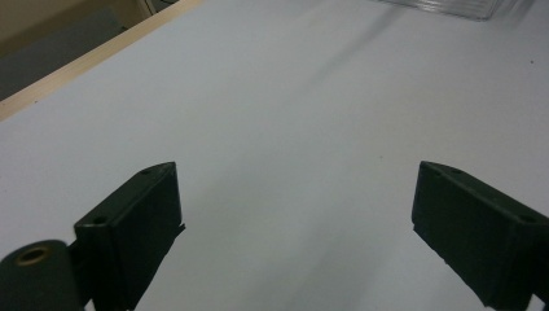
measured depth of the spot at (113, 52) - 16 inches.
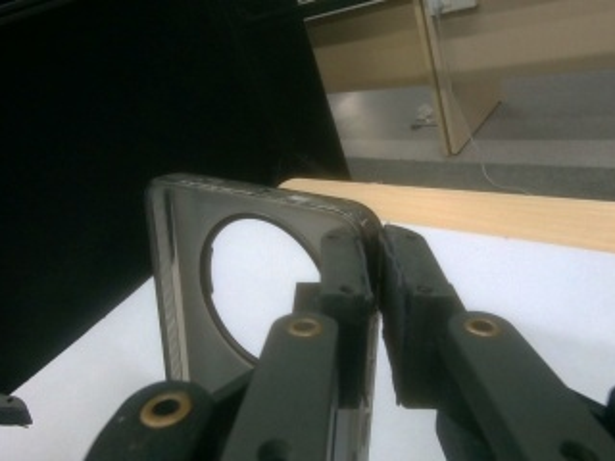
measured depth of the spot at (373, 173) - 77 inches.
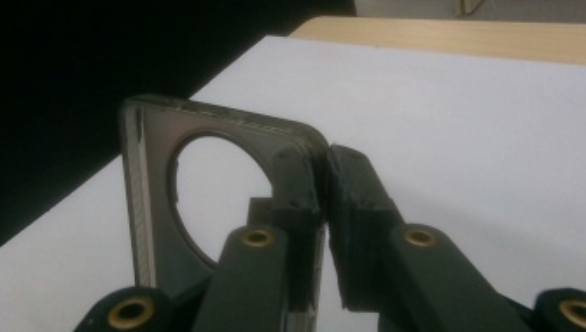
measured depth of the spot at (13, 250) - 15 inches.
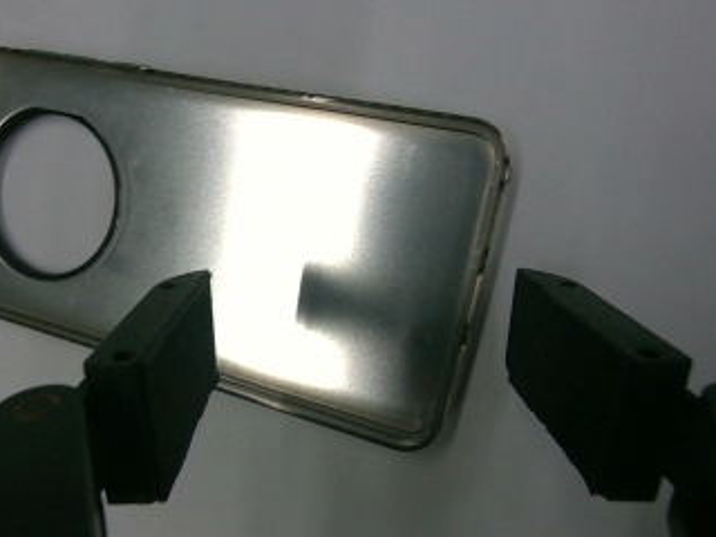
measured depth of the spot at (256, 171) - 5 inches.
